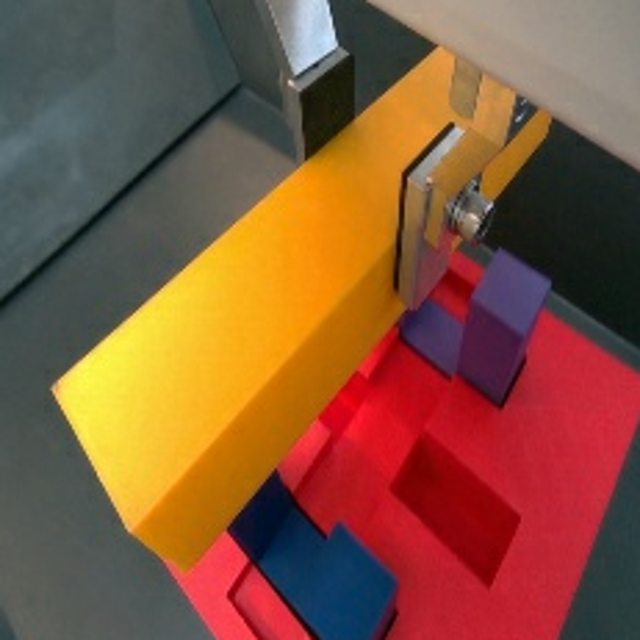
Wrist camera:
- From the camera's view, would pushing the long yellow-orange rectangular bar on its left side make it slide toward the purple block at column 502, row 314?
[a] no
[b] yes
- [b]
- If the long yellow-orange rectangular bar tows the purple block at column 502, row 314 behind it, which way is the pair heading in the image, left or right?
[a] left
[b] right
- [a]
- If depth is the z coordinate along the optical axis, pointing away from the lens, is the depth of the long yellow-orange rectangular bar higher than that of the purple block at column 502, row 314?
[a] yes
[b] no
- [b]
